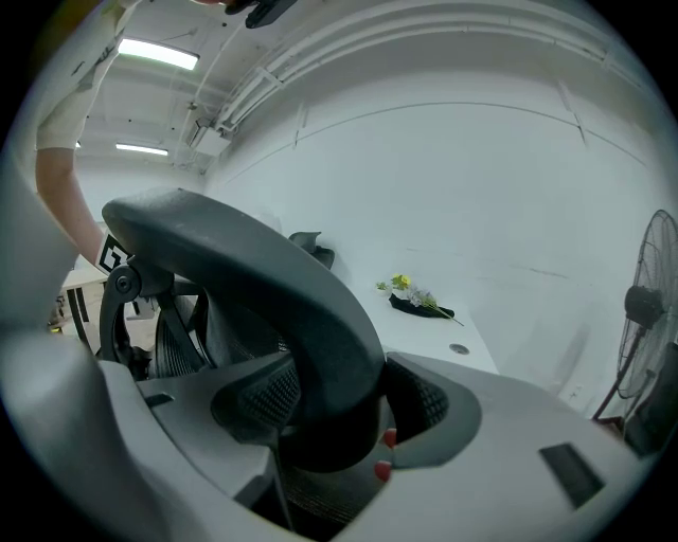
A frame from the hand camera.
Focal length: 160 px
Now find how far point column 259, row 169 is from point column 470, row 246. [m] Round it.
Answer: 2.59 m.
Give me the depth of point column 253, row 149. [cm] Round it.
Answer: 208 cm.
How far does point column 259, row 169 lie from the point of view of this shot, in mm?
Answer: 1947 mm.
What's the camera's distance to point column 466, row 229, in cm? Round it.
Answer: 79 cm.
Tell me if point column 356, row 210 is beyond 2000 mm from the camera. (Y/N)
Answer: N.
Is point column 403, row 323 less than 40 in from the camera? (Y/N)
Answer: Y.
